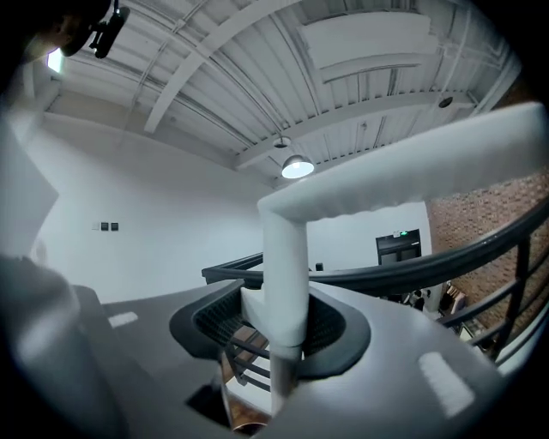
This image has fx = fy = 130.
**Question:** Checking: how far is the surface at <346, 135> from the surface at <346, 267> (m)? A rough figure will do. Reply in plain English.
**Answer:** Measured point to point, the surface at <346, 135> and the surface at <346, 267> are 4.6 m apart.

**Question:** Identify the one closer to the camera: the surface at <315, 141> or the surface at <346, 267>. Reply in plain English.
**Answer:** Of the surface at <315, 141> and the surface at <346, 267>, the one in front from the camera's view is the surface at <315, 141>.

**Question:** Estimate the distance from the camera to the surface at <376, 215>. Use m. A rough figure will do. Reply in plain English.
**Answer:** The surface at <376, 215> lies at roughly 4.1 m from the camera.

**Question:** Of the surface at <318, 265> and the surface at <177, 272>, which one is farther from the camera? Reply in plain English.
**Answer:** Of the two, the surface at <177, 272> and the surface at <318, 265>, the farther is the surface at <318, 265>.

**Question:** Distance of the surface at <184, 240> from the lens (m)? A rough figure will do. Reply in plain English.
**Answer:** From where the picture was taken, the surface at <184, 240> is about 1.7 m away.

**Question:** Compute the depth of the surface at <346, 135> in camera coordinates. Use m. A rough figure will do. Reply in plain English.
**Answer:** From where the picture was taken, the surface at <346, 135> is about 2.4 m away.

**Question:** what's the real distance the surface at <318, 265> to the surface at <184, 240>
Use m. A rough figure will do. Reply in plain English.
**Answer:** From the surface at <318, 265> to the surface at <184, 240> it is 2.7 m.

